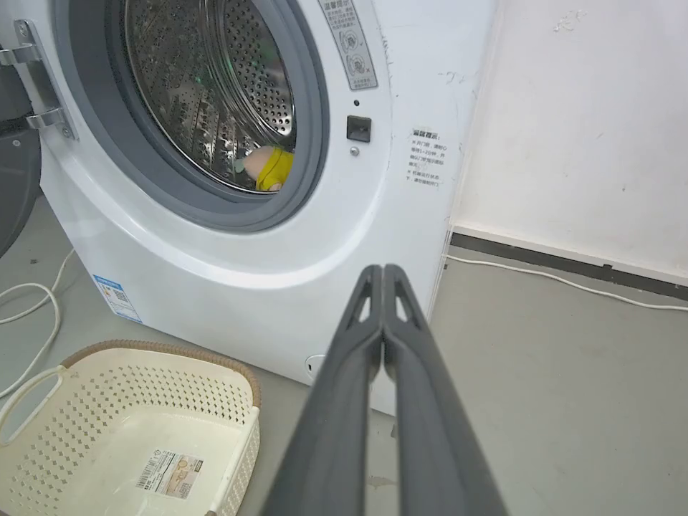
estimated depth of point (117,158): 47.9 cm
shallower of point (268,220) and point (615,327): point (268,220)
point (367,171) depth value: 34.4 cm
point (1,285) z distance from camera: 86.5 cm
d(point (615,327), point (1,285)): 142.4 cm
